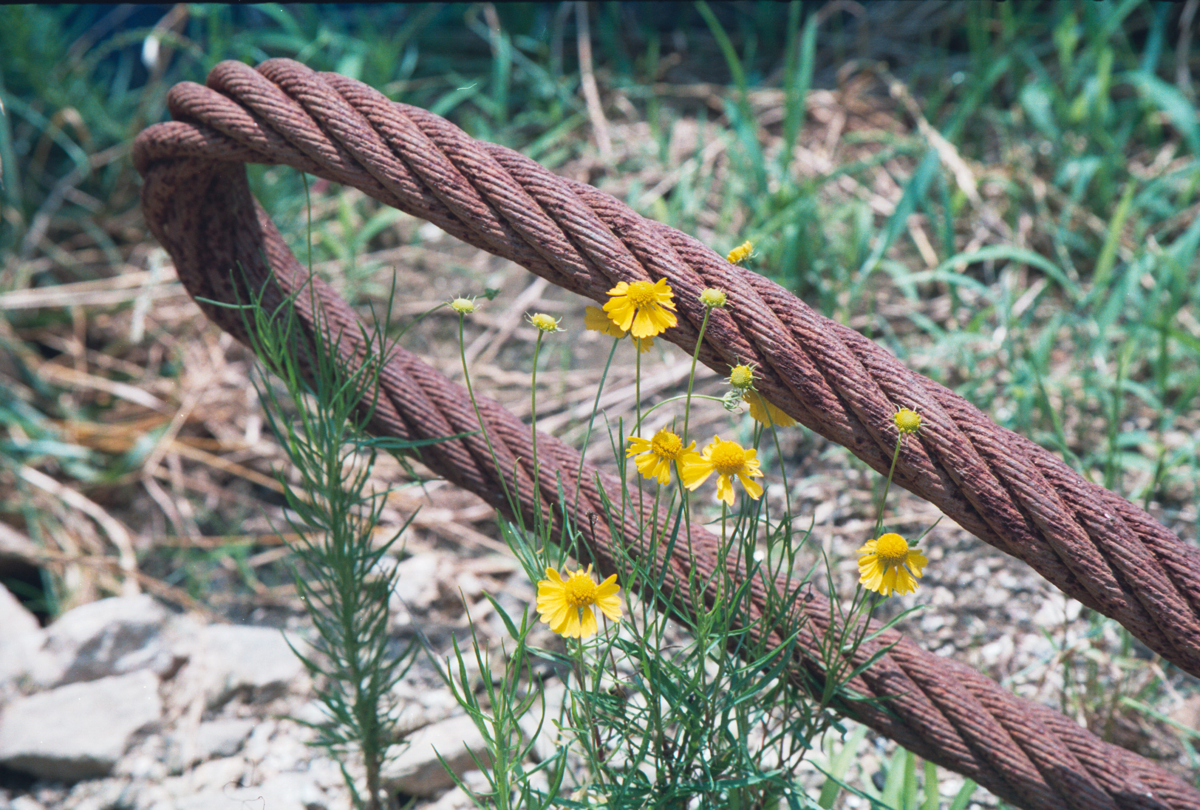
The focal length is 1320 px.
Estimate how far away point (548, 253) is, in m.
0.410
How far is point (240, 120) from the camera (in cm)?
43.6
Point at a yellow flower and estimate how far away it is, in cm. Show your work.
Pixel: (576, 601)
Edge pixels: (538, 603), (619, 601)
Size in the image = sqrt((619 - 538)^2 + (603 - 601)^2) = 81 px
Actual size: about 2.4 cm
Distance = focal length * actual size / size in the image = 1320 * 2.4 / 81 = 39.1 cm
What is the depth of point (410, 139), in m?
0.419
